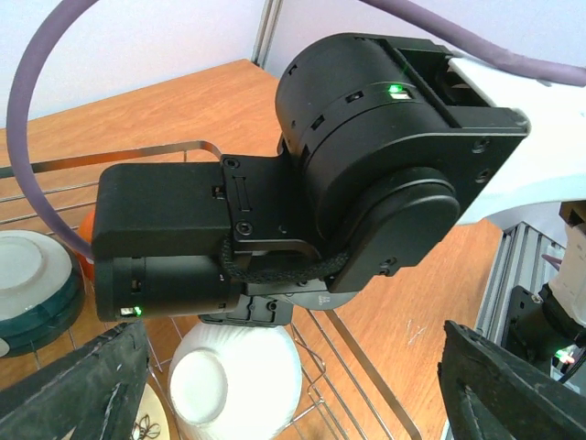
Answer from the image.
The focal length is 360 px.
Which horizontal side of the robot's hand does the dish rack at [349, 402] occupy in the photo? right
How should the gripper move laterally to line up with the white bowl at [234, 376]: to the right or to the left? left
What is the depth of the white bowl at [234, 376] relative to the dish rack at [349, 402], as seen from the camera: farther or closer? closer
